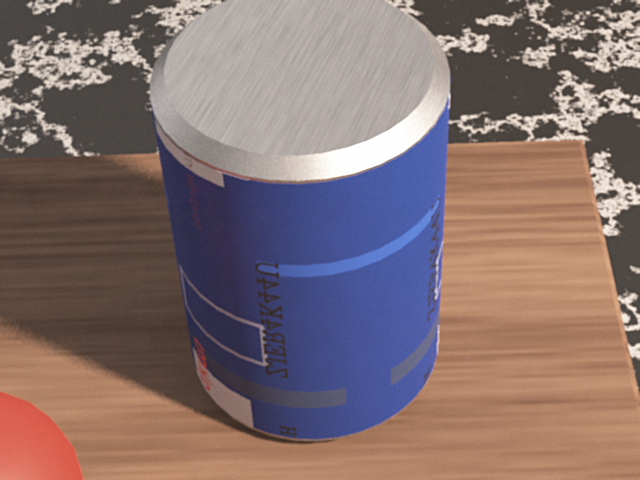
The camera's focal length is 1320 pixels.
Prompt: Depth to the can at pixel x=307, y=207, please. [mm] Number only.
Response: 305

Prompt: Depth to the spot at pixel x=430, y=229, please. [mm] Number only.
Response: 336

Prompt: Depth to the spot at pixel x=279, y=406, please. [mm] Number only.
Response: 363

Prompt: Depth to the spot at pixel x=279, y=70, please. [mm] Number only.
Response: 320

